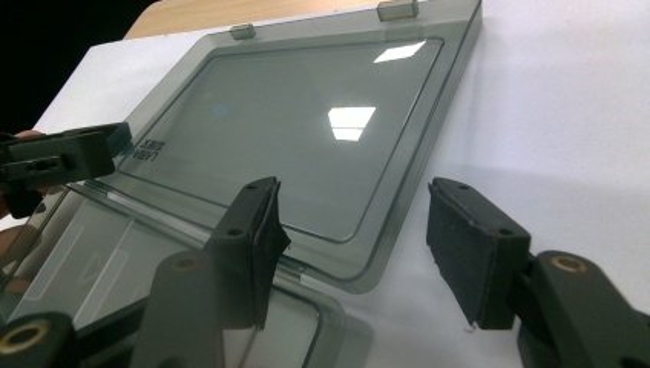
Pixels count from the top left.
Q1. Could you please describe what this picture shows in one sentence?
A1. A see-through grey plastic case lies on a white surface, with black gripper fingers in the foreground and another dark gripper at the left edge.

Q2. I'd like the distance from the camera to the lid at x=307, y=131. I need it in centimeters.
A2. That's 16.7 centimeters.

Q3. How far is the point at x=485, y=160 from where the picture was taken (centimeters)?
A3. It's roughly 12.0 centimeters from the lens.

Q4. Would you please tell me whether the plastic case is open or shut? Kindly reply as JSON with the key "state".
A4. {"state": "open"}

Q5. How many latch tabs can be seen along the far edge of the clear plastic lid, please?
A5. Two tabs

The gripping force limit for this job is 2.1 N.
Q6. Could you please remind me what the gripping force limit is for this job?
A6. The gripping force limit is 2.1 N.

